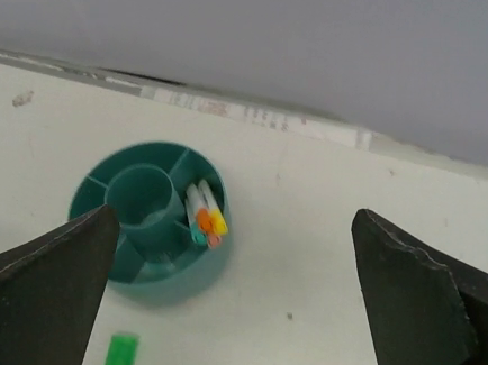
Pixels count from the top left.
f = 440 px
Test item: indicate whether the green cap at pixel [123, 344] is located left or right of the gripper.
1) right
2) left

2

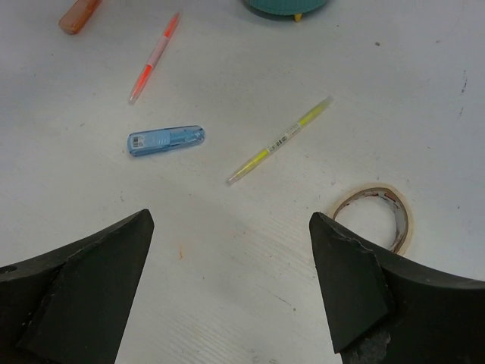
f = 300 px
Test item: indicate whether the yellow pen at pixel [319, 109] is located left or right of the gripper.
1) left
2) right

2

